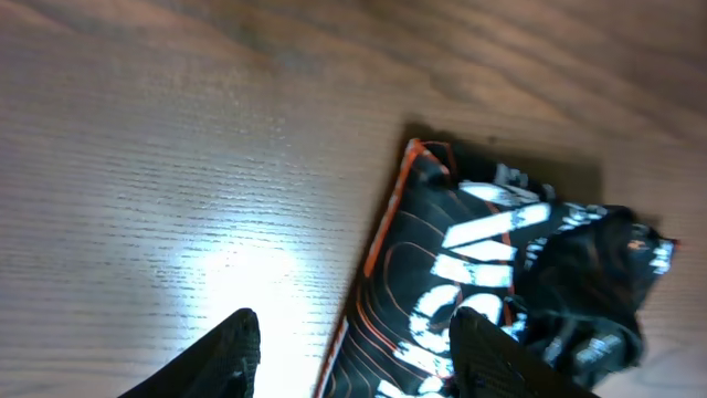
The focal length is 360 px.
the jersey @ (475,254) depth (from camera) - 174 millimeters
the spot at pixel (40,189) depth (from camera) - 160 millimeters
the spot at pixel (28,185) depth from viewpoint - 158 millimeters
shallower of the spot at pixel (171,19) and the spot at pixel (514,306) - the spot at pixel (171,19)
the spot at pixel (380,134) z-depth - 193 millimeters
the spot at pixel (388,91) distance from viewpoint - 187 millimeters
